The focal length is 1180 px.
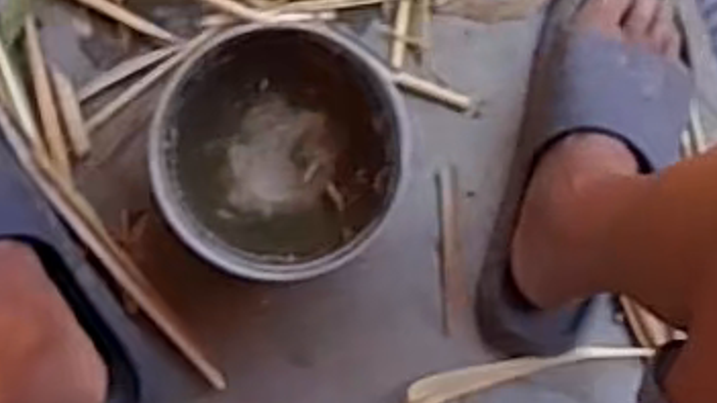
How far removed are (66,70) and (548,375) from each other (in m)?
0.400

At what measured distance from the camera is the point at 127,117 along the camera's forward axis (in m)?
0.806

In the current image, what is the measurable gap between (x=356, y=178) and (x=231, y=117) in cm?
9.4

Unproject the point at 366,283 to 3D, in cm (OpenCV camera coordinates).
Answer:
(0.6, 5.7, 83.3)

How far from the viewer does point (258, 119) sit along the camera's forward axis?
0.797 meters

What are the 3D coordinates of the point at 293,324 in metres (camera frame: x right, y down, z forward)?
(-0.046, 0.086, 0.832)

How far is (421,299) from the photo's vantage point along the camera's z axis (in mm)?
834

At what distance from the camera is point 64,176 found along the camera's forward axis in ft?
2.624

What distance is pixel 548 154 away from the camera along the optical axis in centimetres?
79.5

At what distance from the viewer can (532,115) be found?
835 millimetres

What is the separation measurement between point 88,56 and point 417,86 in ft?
0.740

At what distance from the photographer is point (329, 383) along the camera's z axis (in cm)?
83.6

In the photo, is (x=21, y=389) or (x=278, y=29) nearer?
(x=21, y=389)

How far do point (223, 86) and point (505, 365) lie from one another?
27.8 cm

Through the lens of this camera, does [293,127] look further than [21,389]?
Yes

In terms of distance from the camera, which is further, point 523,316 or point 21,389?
point 523,316

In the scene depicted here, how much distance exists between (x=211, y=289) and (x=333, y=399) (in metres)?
0.116

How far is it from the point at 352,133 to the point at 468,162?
0.091 m

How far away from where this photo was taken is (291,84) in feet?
2.581

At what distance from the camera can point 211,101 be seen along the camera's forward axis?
787 millimetres

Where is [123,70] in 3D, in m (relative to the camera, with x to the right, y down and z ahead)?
(-0.160, -0.089, 0.804)
